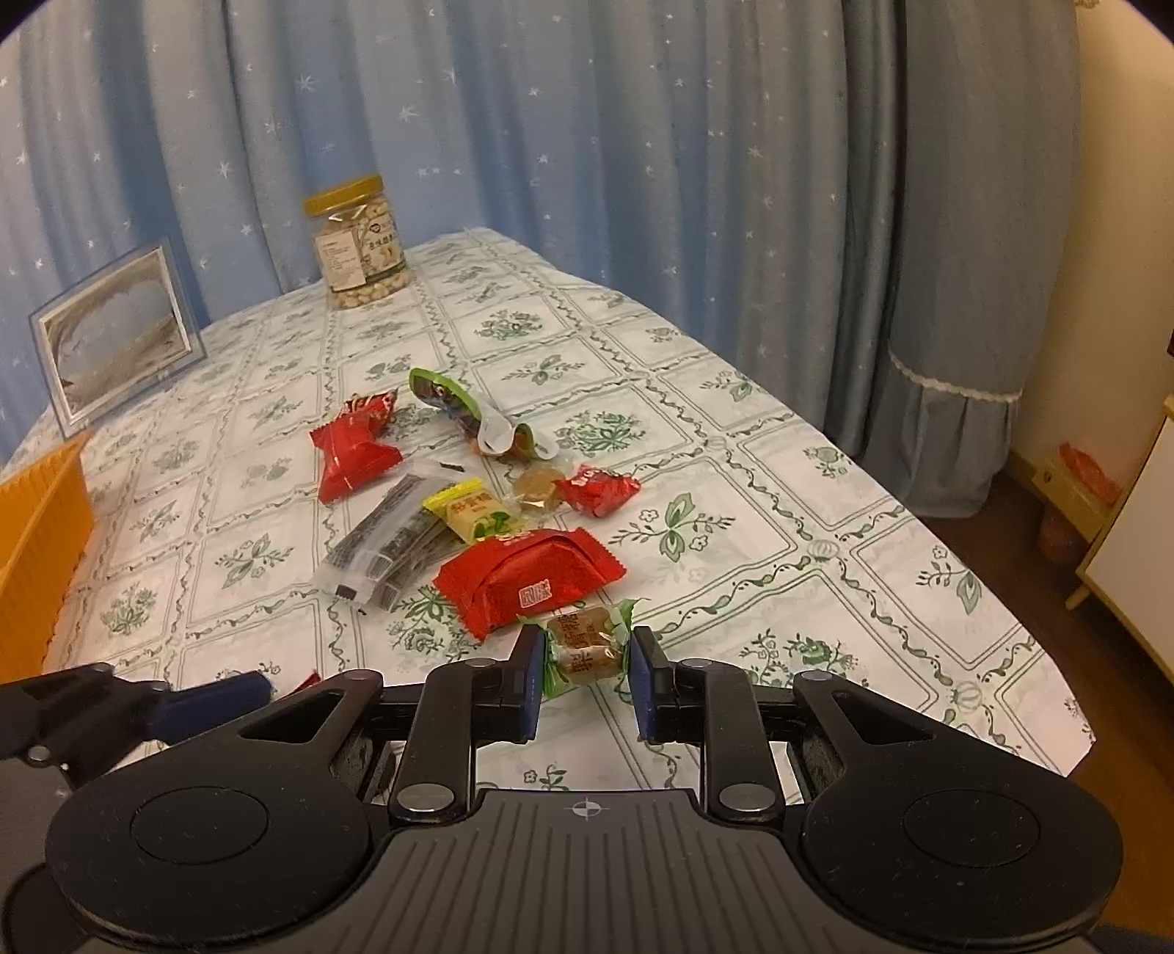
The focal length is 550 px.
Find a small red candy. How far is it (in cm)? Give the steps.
Location: (599, 489)
Endpoints: (555, 484), (628, 500)
Size in the image = sqrt((628 - 555)^2 + (500 - 484)^2) = 75 px
Real size: about 3.4 cm
Depth = focal length * real size / size in the image = 550 * 3.4 / 75 = 24.9 cm
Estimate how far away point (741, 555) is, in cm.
22.2
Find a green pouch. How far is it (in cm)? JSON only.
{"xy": [470, 412], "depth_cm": 28.8}
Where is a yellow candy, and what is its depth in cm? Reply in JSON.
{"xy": [470, 511], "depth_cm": 23.3}
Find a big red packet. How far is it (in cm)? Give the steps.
Location: (525, 580)
Endpoints: (450, 602), (600, 543)
Size in the image = sqrt((600 - 450)^2 + (602 - 543)^2) = 161 px
Real size: about 6.5 cm
Depth = focal length * real size / size in the image = 550 * 6.5 / 161 = 22.2 cm
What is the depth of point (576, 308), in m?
0.438
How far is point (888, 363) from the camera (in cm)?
114.3
